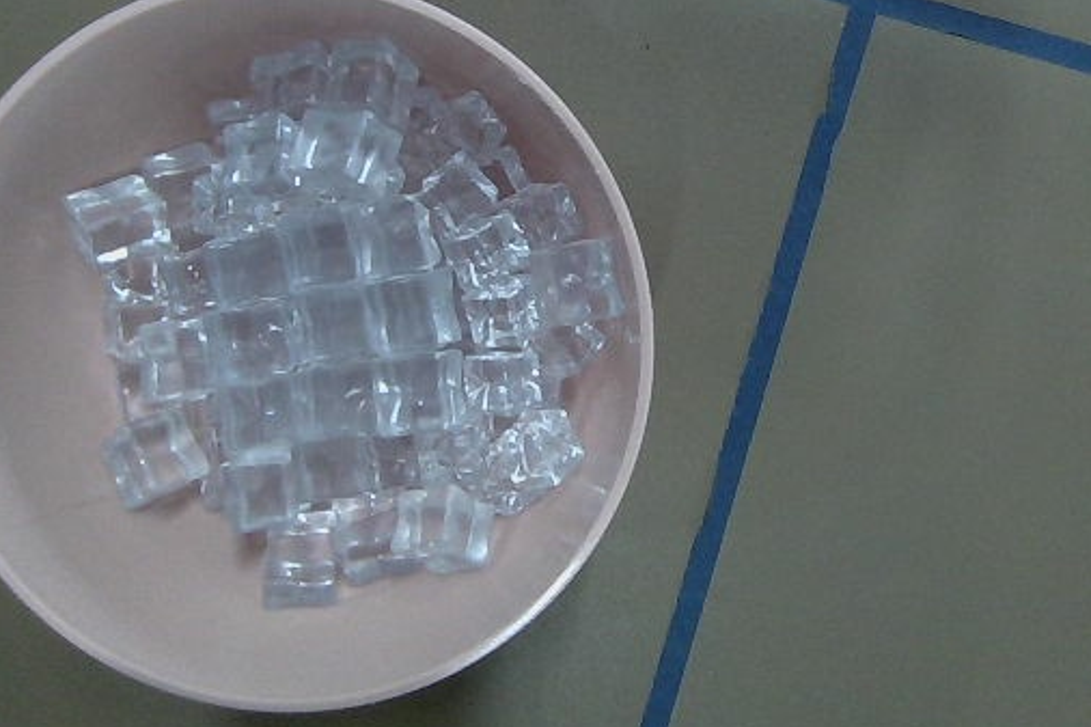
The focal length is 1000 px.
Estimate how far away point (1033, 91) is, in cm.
36.1
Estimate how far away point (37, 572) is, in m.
0.279
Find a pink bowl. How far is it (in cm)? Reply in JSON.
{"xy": [147, 590], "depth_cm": 30.4}
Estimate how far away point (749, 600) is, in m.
0.369
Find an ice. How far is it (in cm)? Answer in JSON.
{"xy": [152, 456], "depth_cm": 32.2}
